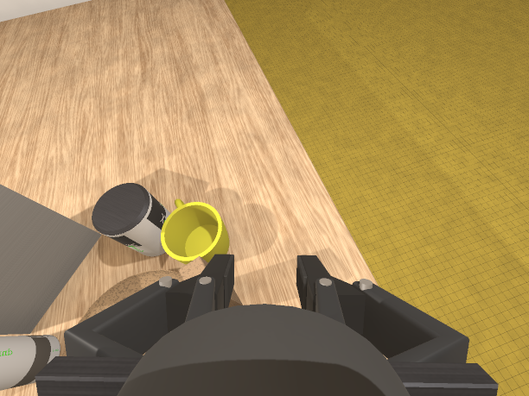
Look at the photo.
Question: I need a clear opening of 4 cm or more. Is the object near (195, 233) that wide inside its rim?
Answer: yes

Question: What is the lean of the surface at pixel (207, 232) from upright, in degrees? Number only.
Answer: 90

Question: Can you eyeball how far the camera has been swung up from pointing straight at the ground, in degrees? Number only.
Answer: 28

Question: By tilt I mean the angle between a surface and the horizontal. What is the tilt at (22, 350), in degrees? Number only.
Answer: 90

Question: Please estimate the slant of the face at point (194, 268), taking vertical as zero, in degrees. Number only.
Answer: 90

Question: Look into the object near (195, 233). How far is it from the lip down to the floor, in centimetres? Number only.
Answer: 7

